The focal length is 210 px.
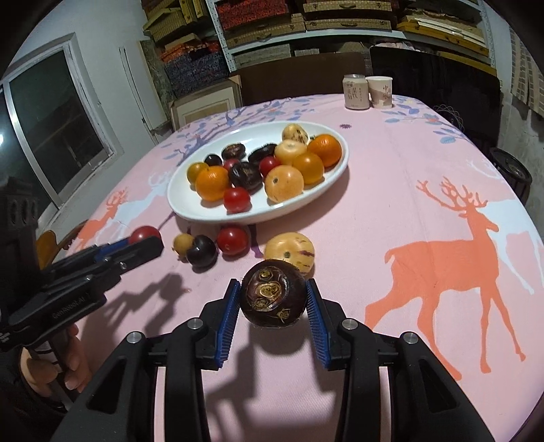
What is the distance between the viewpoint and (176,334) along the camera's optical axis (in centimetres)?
6.7

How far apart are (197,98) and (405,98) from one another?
1412mm

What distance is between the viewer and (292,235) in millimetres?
166

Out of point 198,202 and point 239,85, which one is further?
point 239,85

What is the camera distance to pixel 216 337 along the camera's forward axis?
0.233ft

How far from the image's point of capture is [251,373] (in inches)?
5.00

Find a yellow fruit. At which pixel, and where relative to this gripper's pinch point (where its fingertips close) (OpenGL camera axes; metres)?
(289, 251), offset (0.011, 0.022, -0.029)

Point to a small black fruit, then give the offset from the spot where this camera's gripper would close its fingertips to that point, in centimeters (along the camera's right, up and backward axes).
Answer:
(201, 250), offset (-7.1, 1.9, -6.5)

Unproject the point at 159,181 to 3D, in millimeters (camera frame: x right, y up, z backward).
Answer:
(-239, 106, -384)

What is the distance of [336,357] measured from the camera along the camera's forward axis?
6.1 cm

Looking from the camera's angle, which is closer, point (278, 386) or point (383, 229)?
point (278, 386)

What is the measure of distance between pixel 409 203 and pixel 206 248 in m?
0.222

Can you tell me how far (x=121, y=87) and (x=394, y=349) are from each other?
1.799 metres

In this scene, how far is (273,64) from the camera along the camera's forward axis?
1029 mm

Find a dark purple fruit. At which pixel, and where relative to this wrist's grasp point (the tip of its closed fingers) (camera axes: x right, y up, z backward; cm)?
(272, 296), offset (-0.2, 0.2, 2.3)

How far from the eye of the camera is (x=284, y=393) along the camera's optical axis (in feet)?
0.366

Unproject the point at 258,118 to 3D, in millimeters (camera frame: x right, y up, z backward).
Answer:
(-43, 314, -516)

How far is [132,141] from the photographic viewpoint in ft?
3.864

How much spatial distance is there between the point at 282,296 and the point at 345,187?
0.179m

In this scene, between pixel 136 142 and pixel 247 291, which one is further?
pixel 136 142
